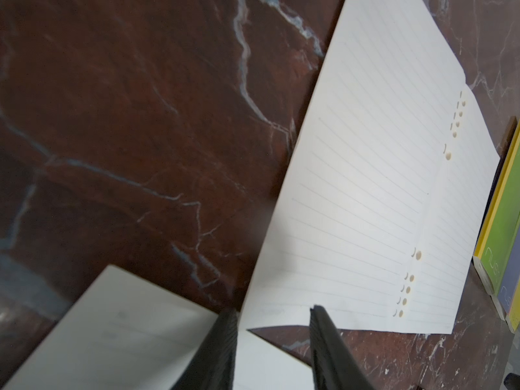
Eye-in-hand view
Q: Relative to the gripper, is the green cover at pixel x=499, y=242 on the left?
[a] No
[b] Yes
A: [a]
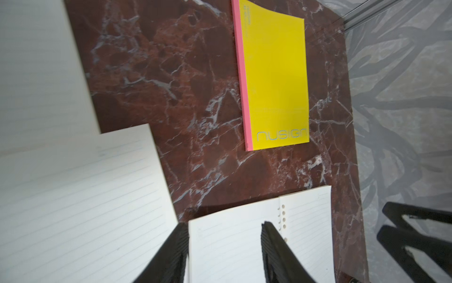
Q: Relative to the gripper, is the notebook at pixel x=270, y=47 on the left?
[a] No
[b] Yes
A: [a]
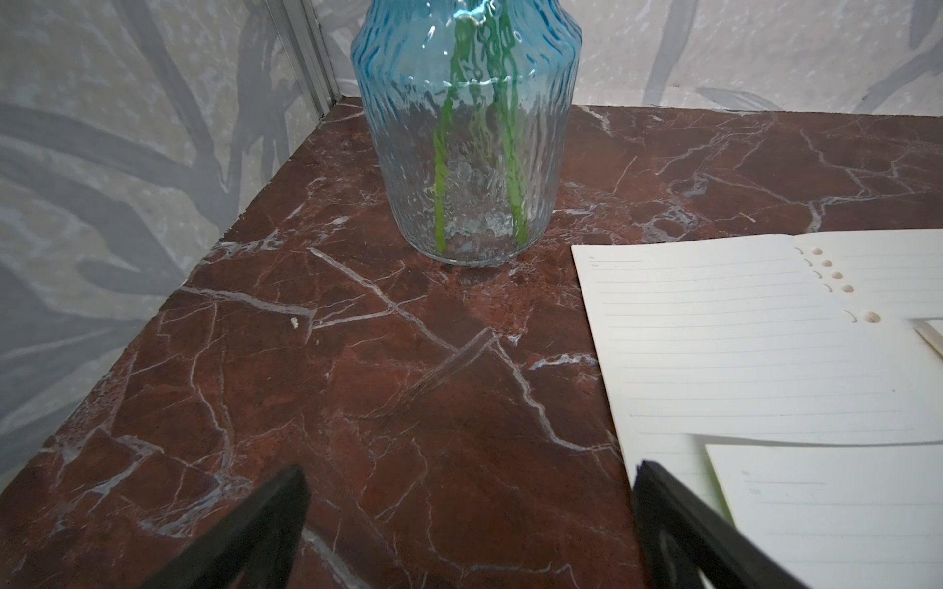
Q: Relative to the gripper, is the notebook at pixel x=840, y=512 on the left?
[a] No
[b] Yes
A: [a]
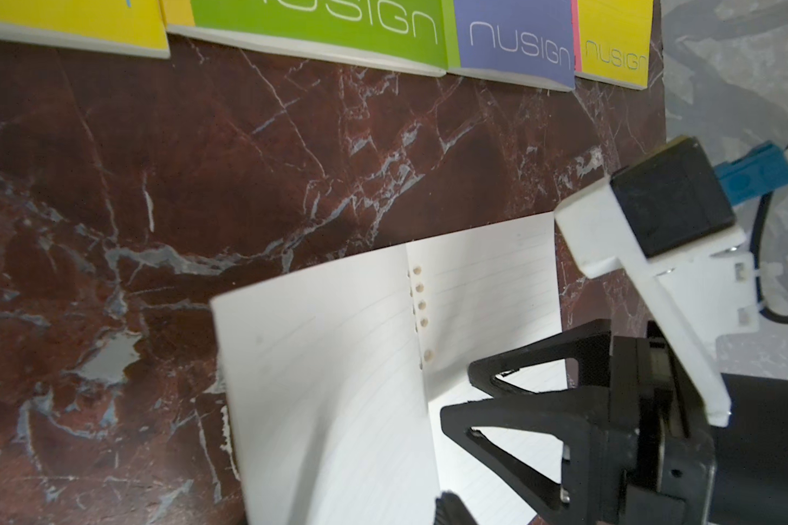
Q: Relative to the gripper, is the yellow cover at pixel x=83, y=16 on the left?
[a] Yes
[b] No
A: [a]
